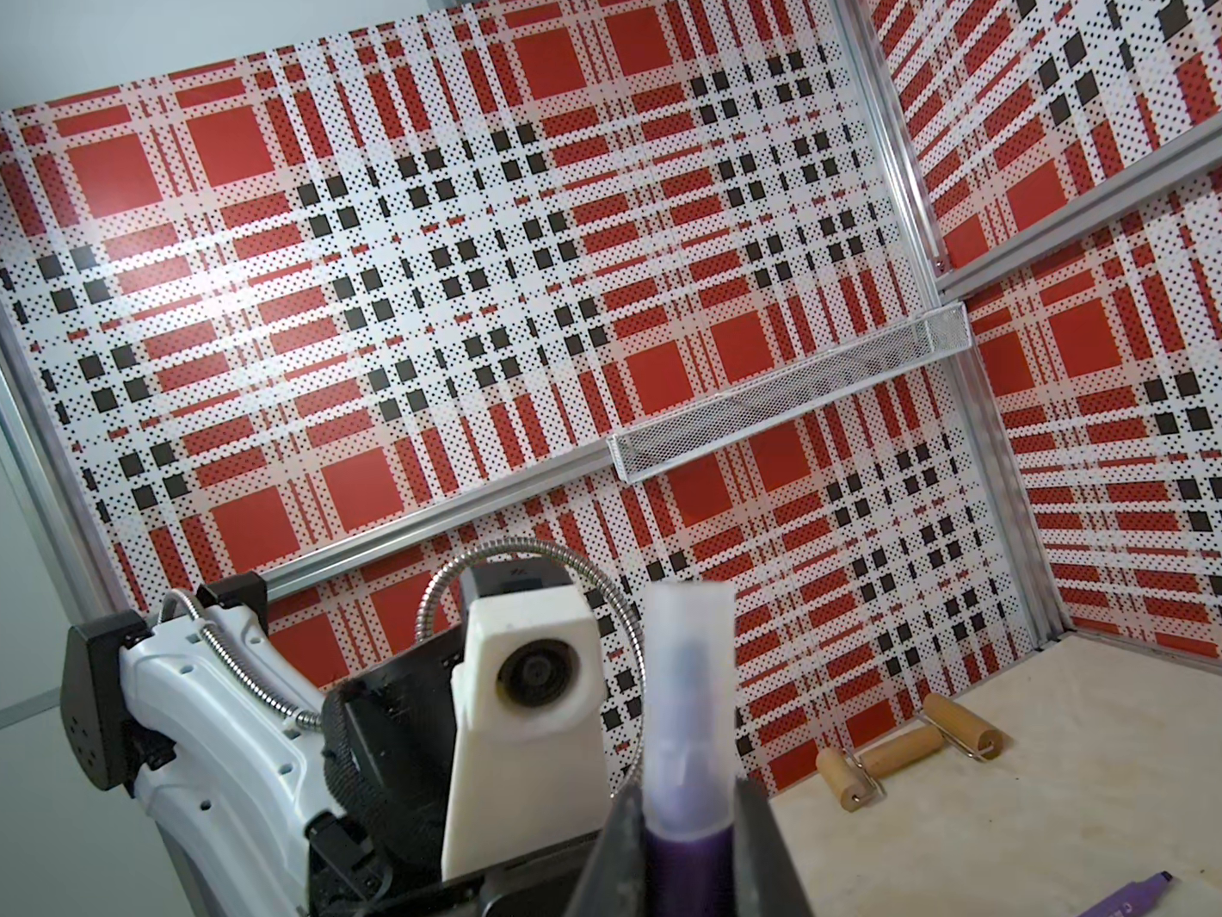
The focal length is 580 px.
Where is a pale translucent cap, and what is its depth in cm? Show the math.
Position in the image: (688, 765)
Endpoints: (644, 711), (733, 711)
Apparent span = 733 - 644 = 89 px
Real span ≈ 1.5 cm
Distance = focal length · real span / apparent span = 580 · 1.5 / 89 = 9.8 cm
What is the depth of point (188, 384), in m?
0.61
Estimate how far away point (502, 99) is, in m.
0.67
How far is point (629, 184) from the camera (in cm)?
70.2
